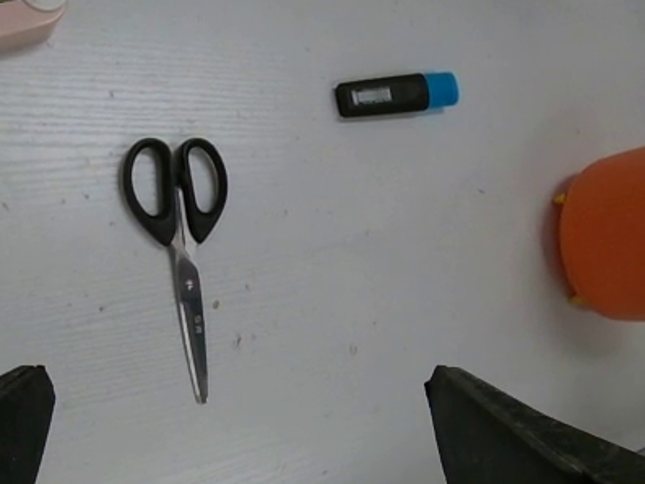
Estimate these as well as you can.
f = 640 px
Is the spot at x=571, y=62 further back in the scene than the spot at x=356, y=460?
Yes.

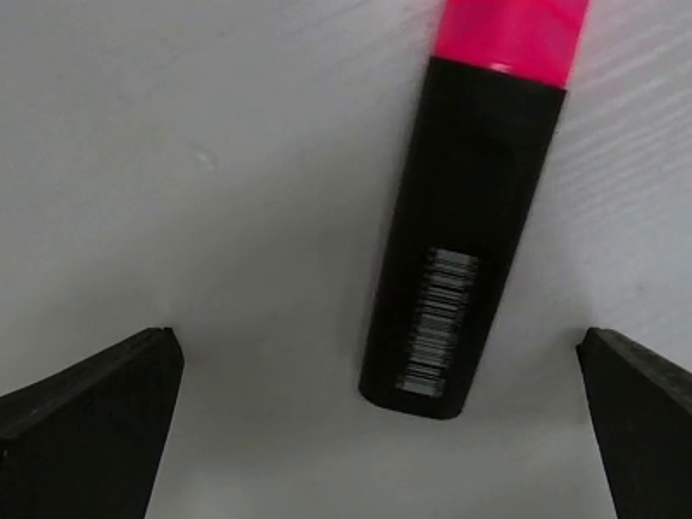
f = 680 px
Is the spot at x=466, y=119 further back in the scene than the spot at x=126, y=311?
No.

